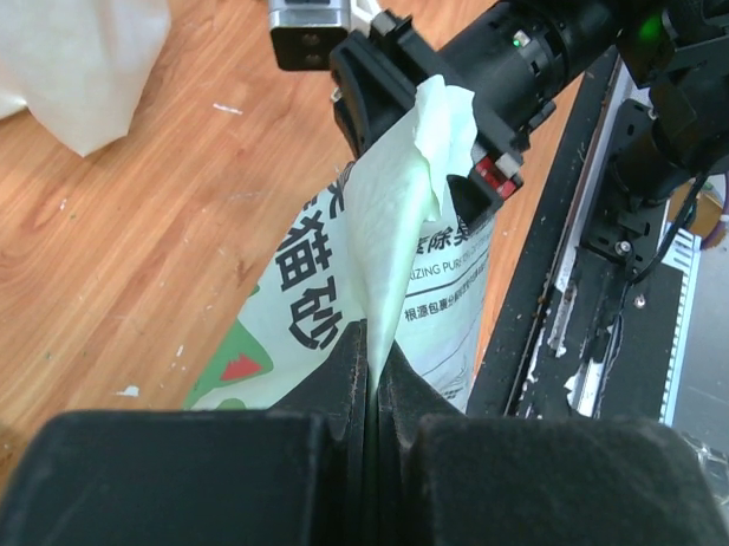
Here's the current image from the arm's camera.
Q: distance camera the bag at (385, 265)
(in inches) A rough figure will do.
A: 5
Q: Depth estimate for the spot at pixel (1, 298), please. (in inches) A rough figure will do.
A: 13
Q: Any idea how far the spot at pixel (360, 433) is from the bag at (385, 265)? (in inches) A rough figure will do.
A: 2
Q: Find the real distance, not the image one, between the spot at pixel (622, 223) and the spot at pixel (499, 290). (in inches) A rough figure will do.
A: 6
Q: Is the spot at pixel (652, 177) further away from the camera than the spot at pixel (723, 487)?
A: yep
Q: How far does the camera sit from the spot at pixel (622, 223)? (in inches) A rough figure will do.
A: 17
